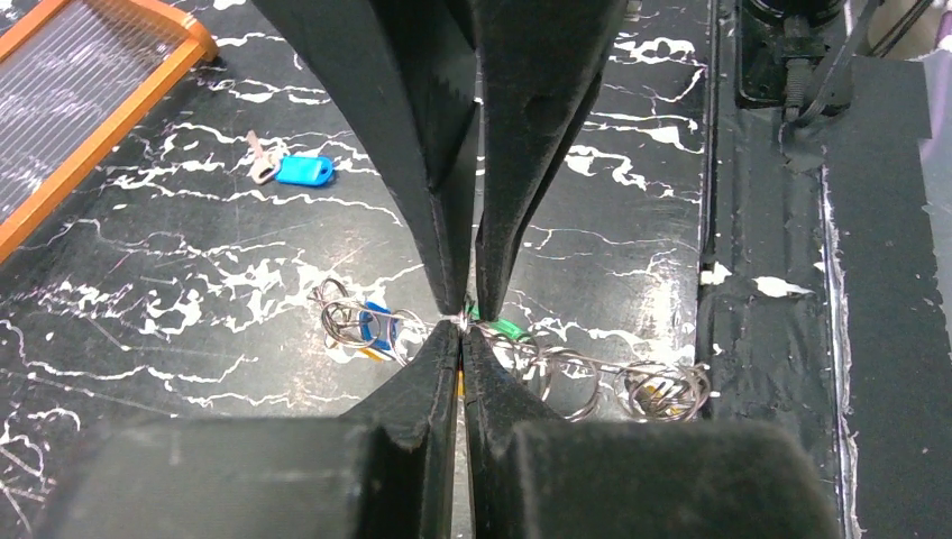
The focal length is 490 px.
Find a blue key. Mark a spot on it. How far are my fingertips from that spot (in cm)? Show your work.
Where the fingertips would meet: at (459, 332), depth ≈ 14.9 cm
Blue key: at (305, 171), depth ≈ 34.7 cm
Forward = object depth - fingertip depth = 34.7 - 14.9 = 19.8 cm
Right of the fingertips ≈ -11.3 cm
Down from the fingertips ≈ -9.1 cm
Distance = √(forward² + right² + down²) = √(19.8² + (-11.3)² + (-9.1)²) = 24.5 cm
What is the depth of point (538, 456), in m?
0.032
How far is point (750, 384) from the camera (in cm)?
26.4
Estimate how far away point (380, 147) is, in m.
0.102
